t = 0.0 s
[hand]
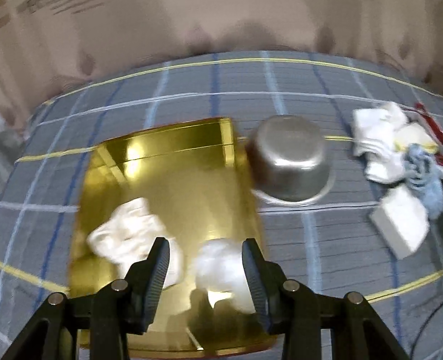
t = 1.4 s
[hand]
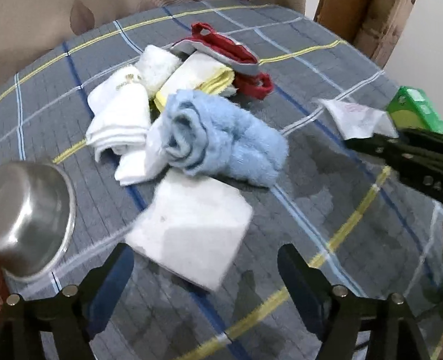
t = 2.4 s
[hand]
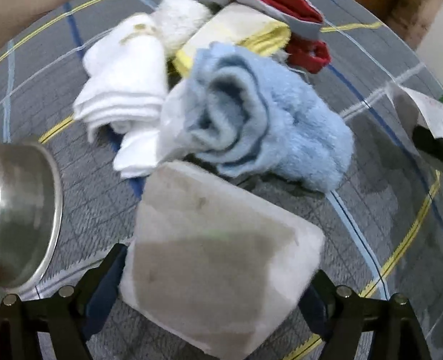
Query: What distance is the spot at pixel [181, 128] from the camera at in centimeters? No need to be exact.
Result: About 10 cm.
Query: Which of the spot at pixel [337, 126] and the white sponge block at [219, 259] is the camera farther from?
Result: The spot at pixel [337, 126].
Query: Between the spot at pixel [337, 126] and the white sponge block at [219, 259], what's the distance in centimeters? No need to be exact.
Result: About 10 cm.
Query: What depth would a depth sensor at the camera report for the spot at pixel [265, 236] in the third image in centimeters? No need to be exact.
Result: About 7 cm.
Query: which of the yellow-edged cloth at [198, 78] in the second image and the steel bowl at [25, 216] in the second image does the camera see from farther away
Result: The yellow-edged cloth.
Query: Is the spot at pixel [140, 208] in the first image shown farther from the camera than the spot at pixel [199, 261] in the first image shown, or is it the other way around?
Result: The spot at pixel [140, 208] in the first image shown.
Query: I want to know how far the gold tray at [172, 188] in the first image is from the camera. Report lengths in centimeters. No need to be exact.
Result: About 25 cm.
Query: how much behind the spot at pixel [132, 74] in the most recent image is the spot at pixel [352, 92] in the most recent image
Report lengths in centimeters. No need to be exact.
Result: About 7 cm.
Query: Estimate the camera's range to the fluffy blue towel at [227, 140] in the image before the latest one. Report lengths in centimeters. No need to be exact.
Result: About 15 cm.
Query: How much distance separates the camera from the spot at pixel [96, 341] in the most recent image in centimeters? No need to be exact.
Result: About 9 cm.
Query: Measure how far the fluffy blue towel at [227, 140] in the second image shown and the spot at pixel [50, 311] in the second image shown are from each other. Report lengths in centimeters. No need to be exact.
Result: About 14 cm.
